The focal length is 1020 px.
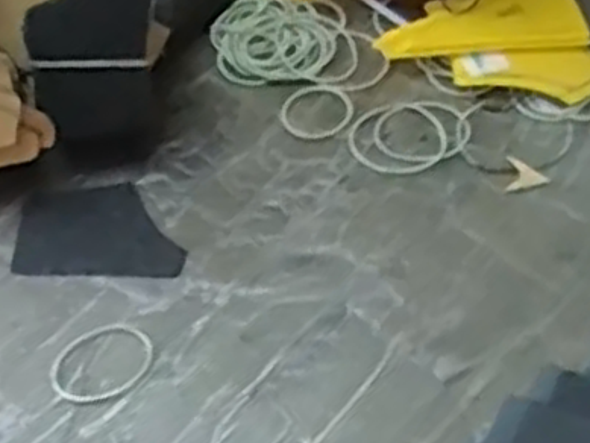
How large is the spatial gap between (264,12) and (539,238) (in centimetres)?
23.7

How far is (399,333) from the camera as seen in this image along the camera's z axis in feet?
1.62

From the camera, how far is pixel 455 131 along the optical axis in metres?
0.57

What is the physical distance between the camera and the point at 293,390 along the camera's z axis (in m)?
0.48

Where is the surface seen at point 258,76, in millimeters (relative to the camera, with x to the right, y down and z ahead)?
(-22, -88, 616)

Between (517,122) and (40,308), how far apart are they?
278 millimetres

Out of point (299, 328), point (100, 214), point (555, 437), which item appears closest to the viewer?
point (555, 437)

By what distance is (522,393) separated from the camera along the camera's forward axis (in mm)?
464

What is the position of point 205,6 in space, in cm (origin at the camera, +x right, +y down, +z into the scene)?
(-5.6, -13.5, 63.9)

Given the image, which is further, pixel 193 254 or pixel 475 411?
pixel 193 254

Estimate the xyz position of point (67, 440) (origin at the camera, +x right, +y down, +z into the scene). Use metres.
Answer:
(-0.104, 0.100, 0.478)

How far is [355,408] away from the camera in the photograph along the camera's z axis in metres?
0.47

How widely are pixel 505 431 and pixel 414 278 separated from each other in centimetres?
9.7

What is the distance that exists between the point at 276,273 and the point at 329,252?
0.03 metres

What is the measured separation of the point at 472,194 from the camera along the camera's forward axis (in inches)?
21.49

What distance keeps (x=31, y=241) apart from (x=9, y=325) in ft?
0.17

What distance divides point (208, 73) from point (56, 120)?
10.4 cm

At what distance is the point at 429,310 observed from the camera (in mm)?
502

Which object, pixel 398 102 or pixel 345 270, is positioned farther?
pixel 398 102

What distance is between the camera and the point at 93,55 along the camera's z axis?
56.3cm

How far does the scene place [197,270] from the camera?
53.6 cm

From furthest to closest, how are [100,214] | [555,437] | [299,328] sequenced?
[100,214], [299,328], [555,437]

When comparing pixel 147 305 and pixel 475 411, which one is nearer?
pixel 475 411
